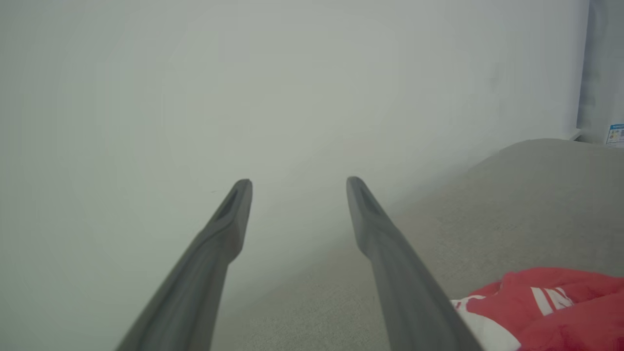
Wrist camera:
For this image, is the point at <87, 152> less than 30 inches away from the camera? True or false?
True.

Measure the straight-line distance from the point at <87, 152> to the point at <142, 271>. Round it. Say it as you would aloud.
Ten inches.

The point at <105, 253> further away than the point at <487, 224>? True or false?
True.

